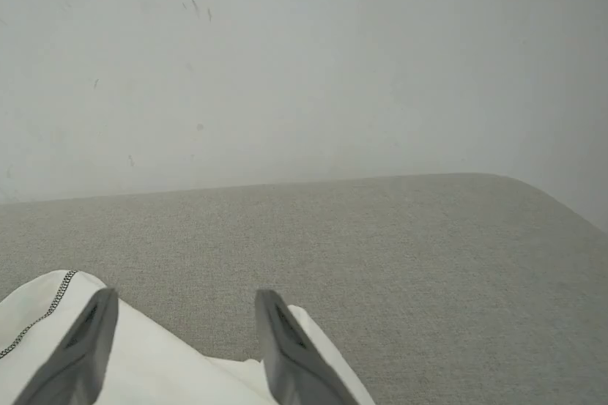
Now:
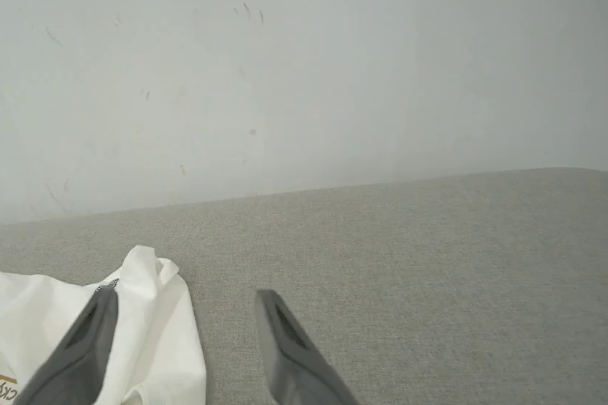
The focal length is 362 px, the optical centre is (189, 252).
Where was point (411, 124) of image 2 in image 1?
[346, 128]
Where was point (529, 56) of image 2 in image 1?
[449, 71]
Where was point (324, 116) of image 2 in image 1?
[268, 115]
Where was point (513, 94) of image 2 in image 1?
[435, 104]
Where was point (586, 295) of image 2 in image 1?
[482, 281]
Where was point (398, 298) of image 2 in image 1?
[322, 283]
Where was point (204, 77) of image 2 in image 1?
[154, 69]
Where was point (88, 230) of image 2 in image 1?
[30, 216]
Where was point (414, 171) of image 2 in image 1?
[348, 172]
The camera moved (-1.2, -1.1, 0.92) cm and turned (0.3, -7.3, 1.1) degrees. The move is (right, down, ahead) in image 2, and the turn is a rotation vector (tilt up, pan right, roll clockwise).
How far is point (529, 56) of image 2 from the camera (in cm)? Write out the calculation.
In image 1: (449, 71)
Lens distortion: too large to triangulate
Depth ~ 44.7 cm
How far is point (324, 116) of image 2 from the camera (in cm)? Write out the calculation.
In image 1: (268, 115)
Lens distortion: small
Without the rotation = (268, 115) rotated by (-0.3, 7.3, -1.1) degrees = (315, 110)
Shift in x = 315 - 324 = -9 px, too small to triangulate
Depth ~ 53.3 cm
